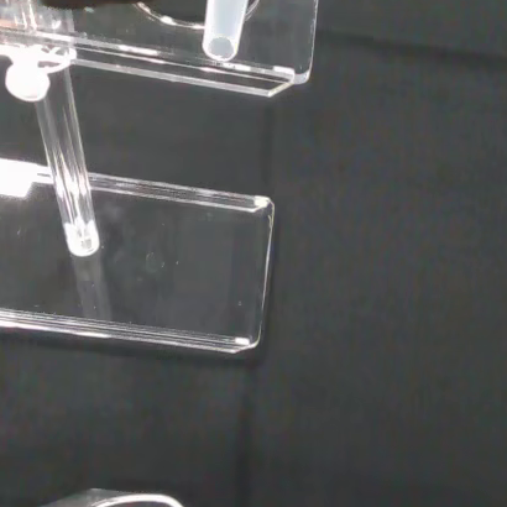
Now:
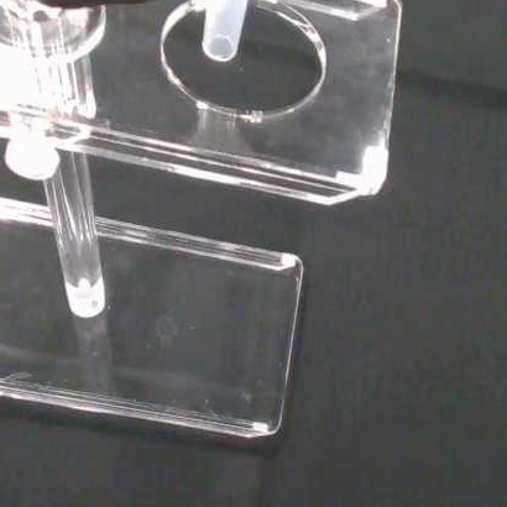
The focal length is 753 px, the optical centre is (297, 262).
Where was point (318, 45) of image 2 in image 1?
out of view
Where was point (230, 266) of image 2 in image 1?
[209, 210]
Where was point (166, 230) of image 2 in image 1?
[151, 181]
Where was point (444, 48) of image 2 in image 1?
[398, 17]
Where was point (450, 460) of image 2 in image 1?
[413, 364]
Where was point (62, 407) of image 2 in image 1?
[67, 334]
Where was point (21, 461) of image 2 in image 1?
[32, 378]
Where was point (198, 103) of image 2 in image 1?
[158, 18]
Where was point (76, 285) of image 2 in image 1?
[71, 222]
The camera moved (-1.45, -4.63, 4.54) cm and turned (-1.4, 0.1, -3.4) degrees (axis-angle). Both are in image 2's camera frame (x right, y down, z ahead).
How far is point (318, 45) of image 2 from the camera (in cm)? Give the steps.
Same point in image 1: out of view, so can't triangulate
Estimated depth: about 22.0 cm
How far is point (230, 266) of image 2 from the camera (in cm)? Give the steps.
Same point in image 1: (209, 210)
Lens distortion: small
Corrected for the turn = (209, 210) rotated by (1.4, -0.1, 3.4) degrees = (211, 186)
Parallax in y = 186 - 266 = -80 px
Pixels from centre = 186 - 262 = -76 px
Depth = (focal length * move down - pixels from centre * move ahead) / parallax = (753 * (-4.63) - (-76) * 4.54) / (-80) = (-3486.39 - (-345.04)) / (-80) = -3141.35 / (-80) = 39.3 cm
